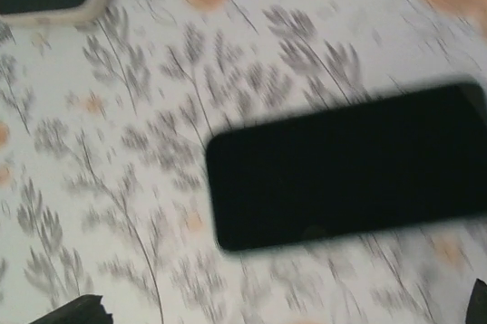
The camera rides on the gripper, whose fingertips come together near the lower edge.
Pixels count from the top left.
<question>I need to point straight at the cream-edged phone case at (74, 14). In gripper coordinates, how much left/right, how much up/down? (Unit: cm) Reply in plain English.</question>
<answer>To center the cream-edged phone case at (74, 14) on the tool axis, the gripper moves 13.8 cm to the left and 6.0 cm up.</answer>
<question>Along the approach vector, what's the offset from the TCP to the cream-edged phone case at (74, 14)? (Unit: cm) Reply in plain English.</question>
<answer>For the fingertips to be even with the cream-edged phone case at (74, 14), the arm must advance 18.0 cm.</answer>
